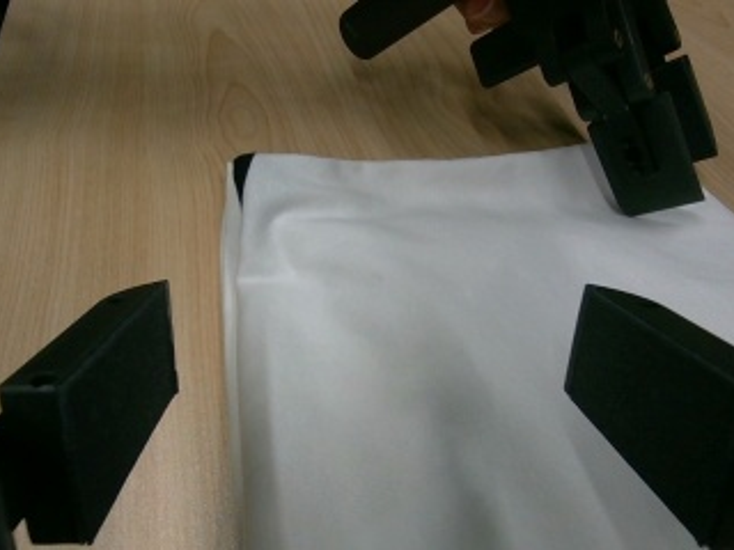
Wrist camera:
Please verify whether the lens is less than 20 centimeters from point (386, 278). yes
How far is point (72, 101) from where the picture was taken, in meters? 0.23 meters
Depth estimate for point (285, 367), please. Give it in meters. 0.15 meters
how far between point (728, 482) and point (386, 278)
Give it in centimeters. 11 centimeters
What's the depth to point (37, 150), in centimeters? 21 centimeters
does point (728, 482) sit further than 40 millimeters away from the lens yes
